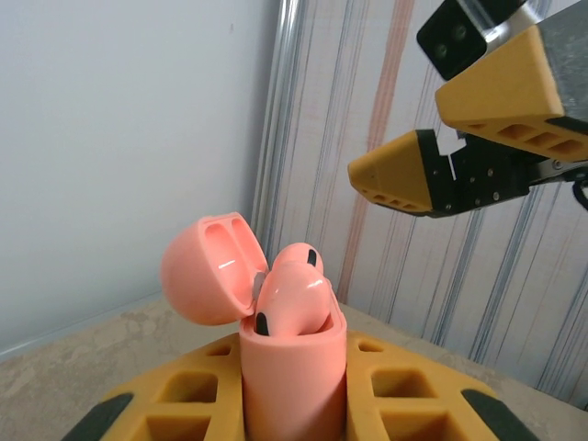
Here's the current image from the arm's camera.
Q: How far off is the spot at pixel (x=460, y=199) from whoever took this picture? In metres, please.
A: It's about 0.247 metres away.
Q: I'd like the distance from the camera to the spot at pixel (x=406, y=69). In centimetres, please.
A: It's roughly 69.6 centimetres from the lens.
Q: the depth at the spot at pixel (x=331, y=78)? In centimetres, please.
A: I'd say 78.1 centimetres.
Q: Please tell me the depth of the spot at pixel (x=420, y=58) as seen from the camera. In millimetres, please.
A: Estimated at 680 millimetres.
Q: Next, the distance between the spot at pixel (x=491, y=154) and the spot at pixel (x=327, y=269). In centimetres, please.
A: ~65.7 centimetres
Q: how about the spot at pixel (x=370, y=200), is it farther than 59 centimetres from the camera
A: nope
